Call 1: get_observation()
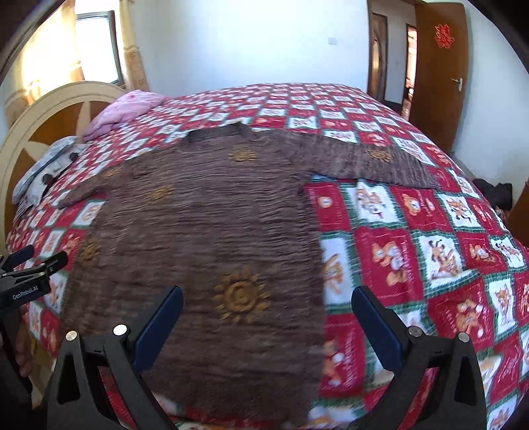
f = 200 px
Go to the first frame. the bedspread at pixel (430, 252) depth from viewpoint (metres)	0.19
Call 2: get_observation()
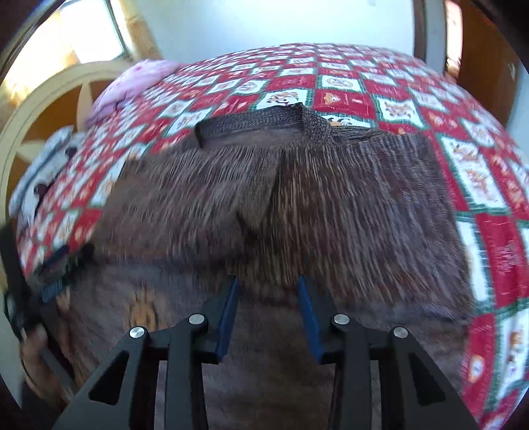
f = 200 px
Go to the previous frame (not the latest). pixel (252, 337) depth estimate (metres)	0.16
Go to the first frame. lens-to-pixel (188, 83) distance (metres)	1.72
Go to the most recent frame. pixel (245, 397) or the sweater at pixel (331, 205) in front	pixel (245, 397)
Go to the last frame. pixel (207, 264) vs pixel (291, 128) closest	pixel (207, 264)
